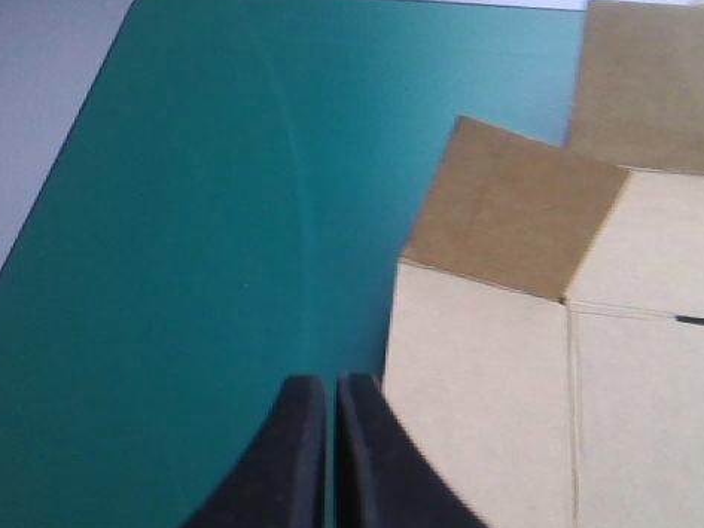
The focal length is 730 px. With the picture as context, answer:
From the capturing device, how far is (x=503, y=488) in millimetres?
377

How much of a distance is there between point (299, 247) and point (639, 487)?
0.227 metres

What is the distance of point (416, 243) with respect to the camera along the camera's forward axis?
1.406 feet

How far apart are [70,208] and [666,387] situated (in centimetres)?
37.6

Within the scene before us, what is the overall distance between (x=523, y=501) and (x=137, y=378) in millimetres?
216

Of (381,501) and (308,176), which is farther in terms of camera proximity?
(308,176)

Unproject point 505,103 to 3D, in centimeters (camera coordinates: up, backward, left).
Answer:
(11.3, -51.7, -10.7)

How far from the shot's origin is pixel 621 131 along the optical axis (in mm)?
473

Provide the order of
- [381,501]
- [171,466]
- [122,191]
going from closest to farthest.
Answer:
[381,501] → [171,466] → [122,191]

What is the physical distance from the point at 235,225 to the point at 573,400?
0.227 m

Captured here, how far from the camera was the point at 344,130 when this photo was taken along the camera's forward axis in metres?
0.511

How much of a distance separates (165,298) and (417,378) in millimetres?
158

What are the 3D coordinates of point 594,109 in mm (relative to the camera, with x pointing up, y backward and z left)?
(98, -467, -152)

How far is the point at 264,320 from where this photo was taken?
43.3cm

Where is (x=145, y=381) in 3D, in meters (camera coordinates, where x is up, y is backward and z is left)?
(-0.066, -0.415, 0.117)

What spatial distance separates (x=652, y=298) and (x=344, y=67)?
0.267m

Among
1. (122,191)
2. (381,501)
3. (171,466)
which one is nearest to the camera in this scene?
(381,501)

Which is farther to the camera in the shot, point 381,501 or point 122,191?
point 122,191

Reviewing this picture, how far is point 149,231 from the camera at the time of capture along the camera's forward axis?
47.1cm

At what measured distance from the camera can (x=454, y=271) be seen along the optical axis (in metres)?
0.438

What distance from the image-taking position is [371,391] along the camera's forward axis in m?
0.110

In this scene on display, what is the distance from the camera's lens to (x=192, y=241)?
0.465 metres

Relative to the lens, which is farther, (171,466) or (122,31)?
(122,31)
